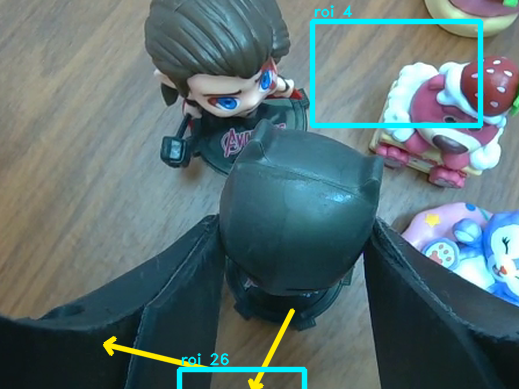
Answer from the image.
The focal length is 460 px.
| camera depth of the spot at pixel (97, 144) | 21.4 centimetres. |
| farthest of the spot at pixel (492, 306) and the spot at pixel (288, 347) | The spot at pixel (288, 347). |
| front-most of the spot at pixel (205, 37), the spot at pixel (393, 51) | The spot at pixel (205, 37). |
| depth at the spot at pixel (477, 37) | 22.4 centimetres. |
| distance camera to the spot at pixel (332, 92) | 21.9 centimetres. |
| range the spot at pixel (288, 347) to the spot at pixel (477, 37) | 18.0 centimetres. |
